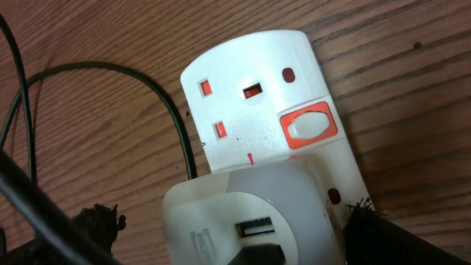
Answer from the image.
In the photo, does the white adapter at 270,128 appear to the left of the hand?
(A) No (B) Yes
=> (A)
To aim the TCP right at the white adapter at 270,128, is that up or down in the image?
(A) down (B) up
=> (B)
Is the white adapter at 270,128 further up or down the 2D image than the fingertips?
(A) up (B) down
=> (A)
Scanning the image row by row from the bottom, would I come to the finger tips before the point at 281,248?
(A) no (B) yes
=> (A)
